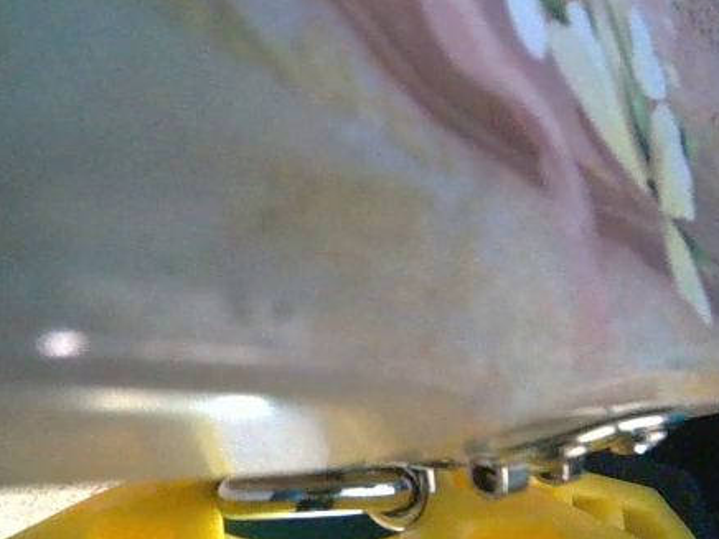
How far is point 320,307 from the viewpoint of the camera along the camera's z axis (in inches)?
1.77

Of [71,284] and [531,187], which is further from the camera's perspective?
[531,187]

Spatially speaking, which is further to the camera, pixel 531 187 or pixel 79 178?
pixel 531 187

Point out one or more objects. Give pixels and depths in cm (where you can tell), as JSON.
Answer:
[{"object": "pink tin", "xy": [282, 187], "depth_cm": 4.3}, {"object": "silvery shackle", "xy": [325, 488], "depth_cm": 7.2}, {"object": "padlock", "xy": [302, 528]}]

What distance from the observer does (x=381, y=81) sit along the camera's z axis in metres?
0.048

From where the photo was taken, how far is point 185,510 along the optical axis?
7.2cm

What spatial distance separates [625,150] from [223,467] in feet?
0.181

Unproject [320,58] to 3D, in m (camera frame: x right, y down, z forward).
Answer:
(-0.003, -0.015, 0.044)

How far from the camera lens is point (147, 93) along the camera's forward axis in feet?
0.121

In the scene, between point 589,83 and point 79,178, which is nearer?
point 79,178

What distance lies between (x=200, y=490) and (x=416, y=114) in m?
0.051

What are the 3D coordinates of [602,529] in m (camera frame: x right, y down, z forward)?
(0.025, 0.027, 0.070)

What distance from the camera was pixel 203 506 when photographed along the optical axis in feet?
0.239

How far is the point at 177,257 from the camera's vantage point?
0.039 m

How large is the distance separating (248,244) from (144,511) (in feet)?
0.144

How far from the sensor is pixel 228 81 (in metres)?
0.040

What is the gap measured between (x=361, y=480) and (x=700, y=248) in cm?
5.1

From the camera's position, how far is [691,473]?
0.477ft
